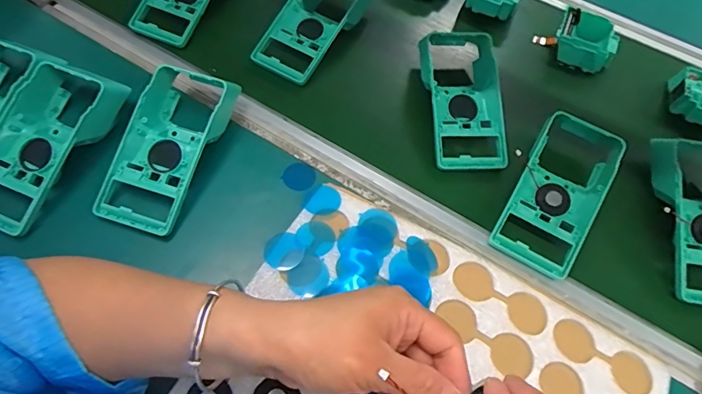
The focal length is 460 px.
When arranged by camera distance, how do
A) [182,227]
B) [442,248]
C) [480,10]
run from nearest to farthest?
[442,248] → [182,227] → [480,10]

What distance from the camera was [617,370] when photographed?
36.3 centimetres

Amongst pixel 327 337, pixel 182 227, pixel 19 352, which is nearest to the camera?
pixel 327 337

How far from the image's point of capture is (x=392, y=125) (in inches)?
23.17

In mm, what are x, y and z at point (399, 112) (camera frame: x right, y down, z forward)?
(62, -109, 588)

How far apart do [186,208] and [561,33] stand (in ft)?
1.707

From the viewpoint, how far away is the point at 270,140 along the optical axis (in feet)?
1.697

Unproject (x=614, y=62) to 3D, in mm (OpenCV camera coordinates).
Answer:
(357, -183, 623)

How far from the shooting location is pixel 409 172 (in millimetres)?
563

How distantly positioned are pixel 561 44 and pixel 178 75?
19.23 inches

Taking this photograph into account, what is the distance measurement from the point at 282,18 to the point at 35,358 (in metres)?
0.473

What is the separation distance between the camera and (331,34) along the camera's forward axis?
58.2cm

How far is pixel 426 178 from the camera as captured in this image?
54.2 centimetres

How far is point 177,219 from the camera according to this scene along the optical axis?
0.453 meters

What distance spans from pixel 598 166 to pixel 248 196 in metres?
0.392

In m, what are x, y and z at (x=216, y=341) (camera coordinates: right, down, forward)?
(-0.073, 0.078, 0.246)

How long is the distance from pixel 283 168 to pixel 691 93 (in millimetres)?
500

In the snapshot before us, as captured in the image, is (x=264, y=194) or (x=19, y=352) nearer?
(x=19, y=352)

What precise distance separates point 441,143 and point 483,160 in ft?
0.168

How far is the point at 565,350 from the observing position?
36.2 cm

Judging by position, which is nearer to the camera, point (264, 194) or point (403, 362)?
point (403, 362)

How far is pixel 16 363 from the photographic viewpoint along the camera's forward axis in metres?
0.264
